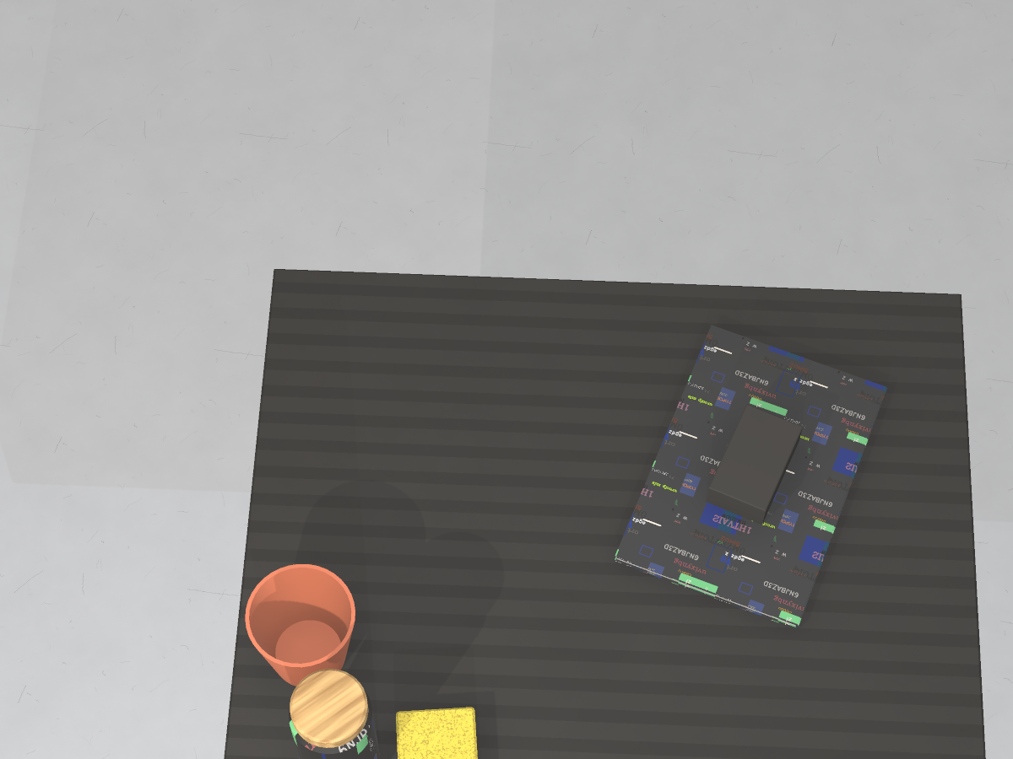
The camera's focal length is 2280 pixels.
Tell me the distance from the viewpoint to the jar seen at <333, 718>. 164 cm from the camera.
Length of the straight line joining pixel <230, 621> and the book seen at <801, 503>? 90 cm or so.
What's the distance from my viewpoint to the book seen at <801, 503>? Maybe 186 cm.
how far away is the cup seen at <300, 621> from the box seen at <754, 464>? I'd say 39 cm.
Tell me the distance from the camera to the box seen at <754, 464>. Around 184 cm.
